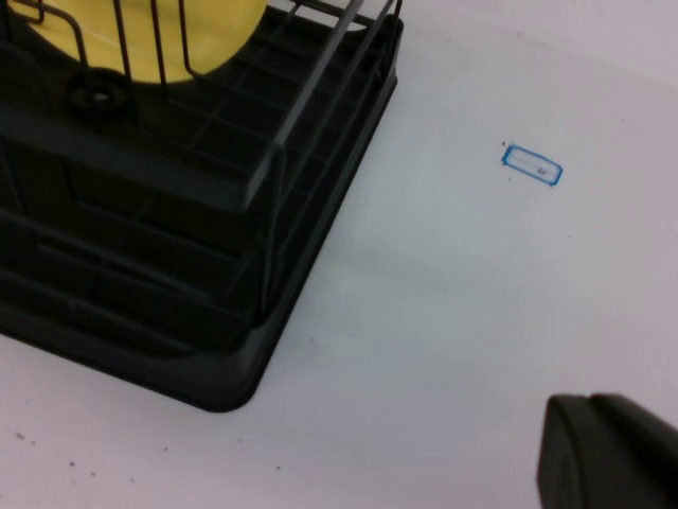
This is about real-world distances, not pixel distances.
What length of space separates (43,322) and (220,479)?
0.099 meters

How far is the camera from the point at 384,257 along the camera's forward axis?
13.83 inches

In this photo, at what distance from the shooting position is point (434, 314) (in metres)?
0.334

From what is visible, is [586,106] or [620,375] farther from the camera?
[586,106]

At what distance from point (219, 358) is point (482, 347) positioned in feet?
0.455

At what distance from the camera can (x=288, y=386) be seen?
29.3cm

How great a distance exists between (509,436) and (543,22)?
35.3 centimetres

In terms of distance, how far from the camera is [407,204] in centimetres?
38.0

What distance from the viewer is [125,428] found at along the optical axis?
26.7cm

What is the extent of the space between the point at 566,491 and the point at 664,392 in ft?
0.871

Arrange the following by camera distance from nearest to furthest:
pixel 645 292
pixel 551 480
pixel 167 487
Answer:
pixel 551 480 < pixel 167 487 < pixel 645 292

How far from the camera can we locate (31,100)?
0.362m

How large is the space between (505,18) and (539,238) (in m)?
0.223

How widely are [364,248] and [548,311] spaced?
0.105m

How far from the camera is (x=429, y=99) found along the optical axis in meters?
0.447

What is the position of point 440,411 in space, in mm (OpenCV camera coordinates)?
(48, 67, 300)

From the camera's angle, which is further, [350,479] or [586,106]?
[586,106]

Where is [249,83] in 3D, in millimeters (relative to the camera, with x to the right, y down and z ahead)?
(-56, -118, 410)

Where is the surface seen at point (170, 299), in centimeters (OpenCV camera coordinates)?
(-7.4, 1.4, 28.7)

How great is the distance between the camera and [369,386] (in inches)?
11.83

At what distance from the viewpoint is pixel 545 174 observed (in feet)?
1.381

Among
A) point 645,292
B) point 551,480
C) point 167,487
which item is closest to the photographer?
point 551,480

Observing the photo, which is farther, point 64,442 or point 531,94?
point 531,94
